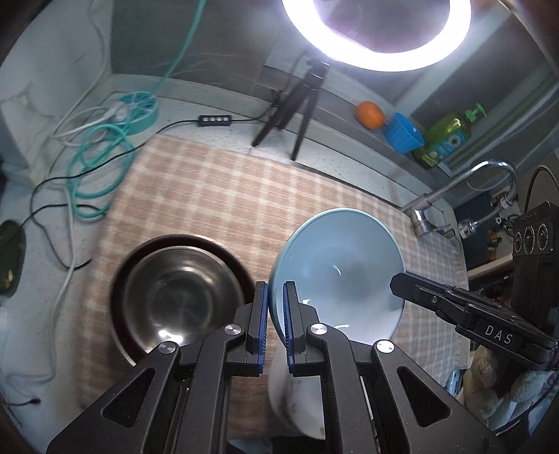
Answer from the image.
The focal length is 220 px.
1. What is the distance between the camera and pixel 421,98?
It's 41.4 cm away.
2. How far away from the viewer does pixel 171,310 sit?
Approximately 18.2 cm.
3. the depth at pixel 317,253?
That's 15.0 cm.
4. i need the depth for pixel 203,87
About 36.1 cm.
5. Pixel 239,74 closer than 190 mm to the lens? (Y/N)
N
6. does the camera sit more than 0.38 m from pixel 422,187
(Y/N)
Y
